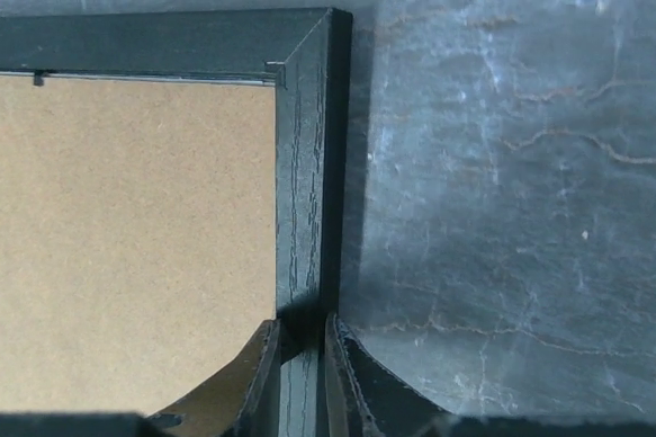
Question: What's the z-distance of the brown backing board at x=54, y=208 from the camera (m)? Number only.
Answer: 0.190

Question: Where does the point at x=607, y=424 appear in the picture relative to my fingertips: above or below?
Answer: below

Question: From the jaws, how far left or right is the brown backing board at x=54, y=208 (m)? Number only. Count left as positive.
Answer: 0.098

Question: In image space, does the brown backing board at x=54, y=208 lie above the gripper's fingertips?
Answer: yes

